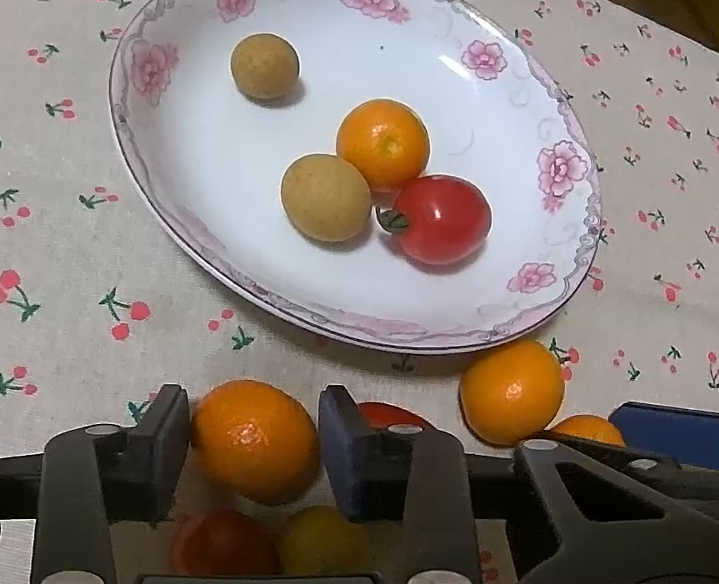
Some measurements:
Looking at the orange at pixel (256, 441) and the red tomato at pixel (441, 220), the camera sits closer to the orange.
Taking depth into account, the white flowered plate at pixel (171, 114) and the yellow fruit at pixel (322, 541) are 0.149 m apart.
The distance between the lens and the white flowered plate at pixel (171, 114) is 0.205 m.
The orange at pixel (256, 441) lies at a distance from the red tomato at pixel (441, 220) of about 0.098 m.
